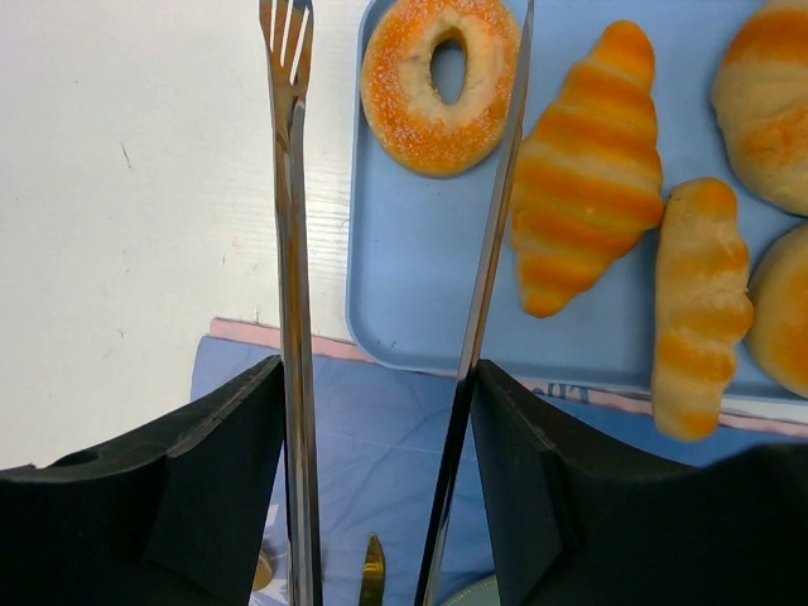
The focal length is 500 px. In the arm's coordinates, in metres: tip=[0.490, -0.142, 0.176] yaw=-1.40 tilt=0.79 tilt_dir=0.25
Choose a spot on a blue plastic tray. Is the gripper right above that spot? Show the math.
Blue plastic tray: pixel (404, 278)
Where the gripper would land: (408, 314)
Offset right in the picture ≈ -0.003 m
Offset up in the picture ≈ 0.021 m
Picture right, in the arm's axes = (cos(yaw), sin(yaw)) = (cos(-1.40), sin(-1.40)) = (0.170, -0.985)
Picture up, in the arm's axes = (-sin(yaw), cos(yaw)) = (0.985, 0.170)
Move = offset right · picture right + offset up · picture up = -0.003 · (0.170, -0.985) + 0.021 · (0.985, 0.170) = (0.020, 0.007) m
Goal = tip + move = (0.490, -0.142) + (0.020, 0.007) = (0.510, -0.135) m
Distance to move = √(0.020² + 0.007²) = 0.021 m
Lined up (within 0.02 m)? 0.021 ≥ 0.02, so no
